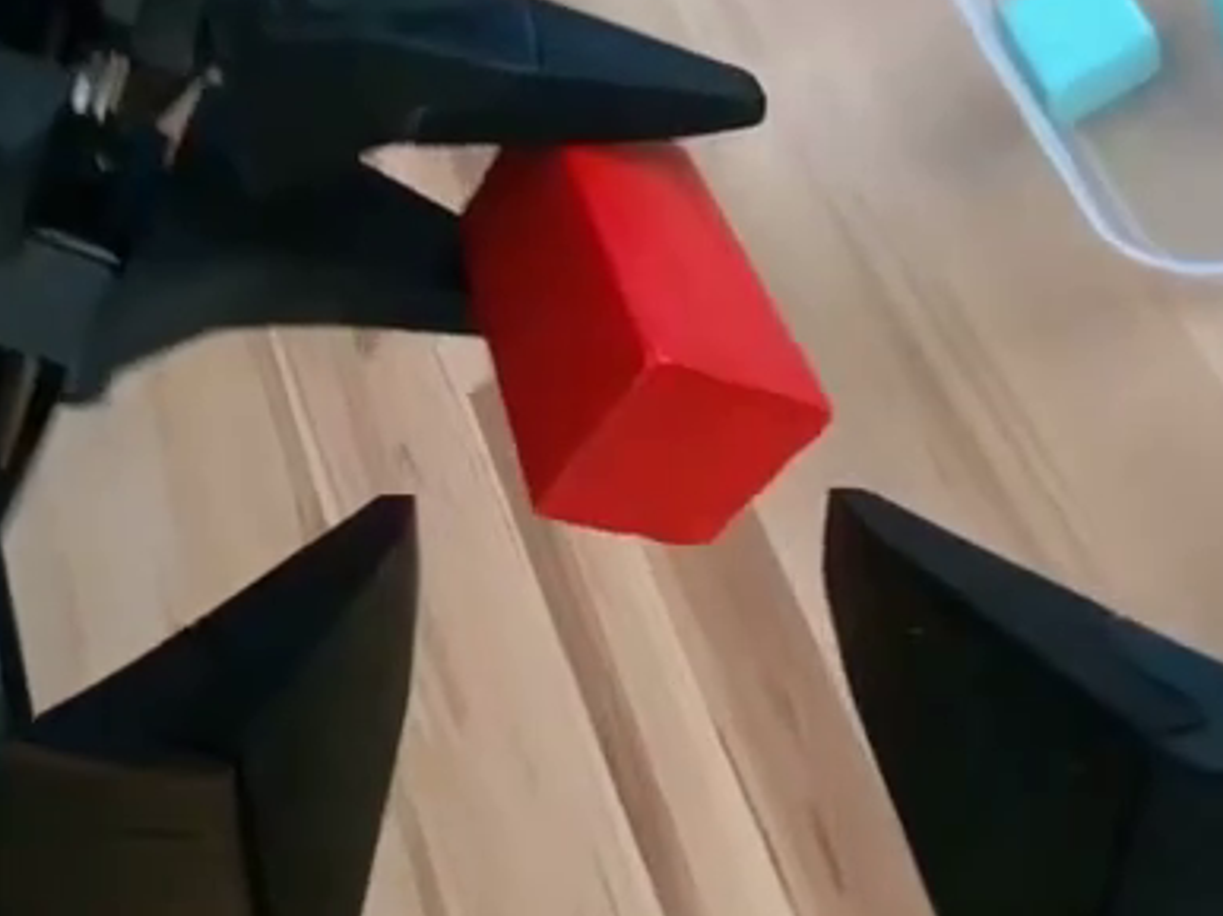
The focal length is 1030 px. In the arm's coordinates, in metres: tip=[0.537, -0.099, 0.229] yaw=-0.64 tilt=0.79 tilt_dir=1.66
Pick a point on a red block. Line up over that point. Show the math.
Red block: pixel (660, 388)
Going straight down, the gripper lands at: (693, 534)
Offset right in the picture ≈ 0.004 m
Offset up in the picture ≈ 0.015 m
Picture right, in the arm's axes = (cos(yaw), sin(yaw)) = (cos(-0.64), sin(-0.64)) = (0.802, -0.597)
Picture up, in the arm's axes = (-sin(yaw), cos(yaw)) = (0.597, 0.802)
Move = offset right * picture right + offset up * picture up = 0.004 * (0.802, -0.597) + 0.015 * (0.597, 0.802) = (0.012, 0.010) m
New position = tip + move = (0.537, -0.099) + (0.012, 0.010) = (0.549, -0.089) m
Distance to move = sqrt(0.012^2 + 0.010^2) = 0.016 m
Lined up before the move (within 0.02 m)? 0.016 < 0.02, so yes
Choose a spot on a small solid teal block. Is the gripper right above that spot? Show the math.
Small solid teal block: pixel (1075, 26)
Going straight down, the gripper lands at: (693, 534)
Offset right in the picture ≈ 0.034 m
Offset up in the picture ≈ 0.132 m
Picture right, in the arm's axes = (cos(yaw), sin(yaw)) = (cos(-0.64), sin(-0.64)) = (0.802, -0.597)
Picture up, in the arm's axes = (-sin(yaw), cos(yaw)) = (0.597, 0.802)
Move = offset right * picture right + offset up * picture up = 0.034 * (0.802, -0.597) + 0.132 * (0.597, 0.802) = (0.106, 0.086) m
New position = tip + move = (0.537, -0.099) + (0.106, 0.086) = (0.643, -0.013) m
Distance to move = sqrt(0.106^2 + 0.086^2) = 0.136 m
Lined up (within 0.02 m)? 0.136 >= 0.02, so no
